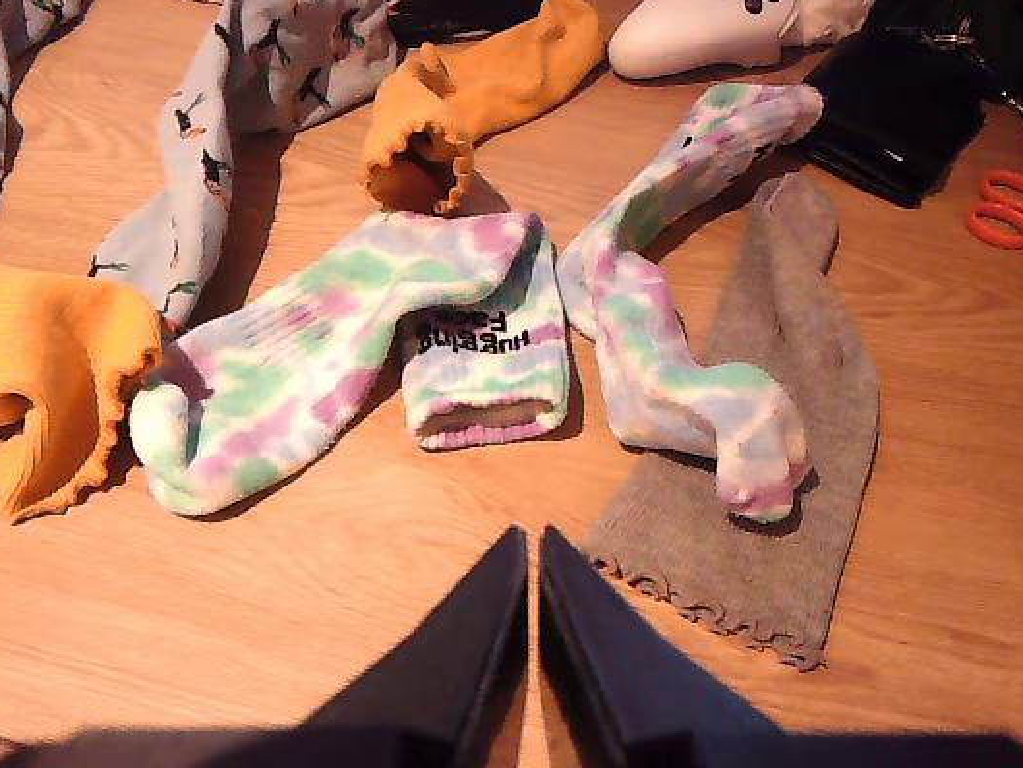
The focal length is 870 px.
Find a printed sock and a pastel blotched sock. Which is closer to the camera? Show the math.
Printed sock: pixel (287, 60), depth: about 44.2 cm
Pastel blotched sock: pixel (254, 393), depth: about 35.8 cm
Comparison: 35.8 < 44.2
Closer to the camera: pastel blotched sock
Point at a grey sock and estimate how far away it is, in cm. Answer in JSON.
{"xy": [739, 577], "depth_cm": 32.5}
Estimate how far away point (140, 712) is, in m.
0.291
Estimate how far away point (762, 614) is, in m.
0.316
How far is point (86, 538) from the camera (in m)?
0.327
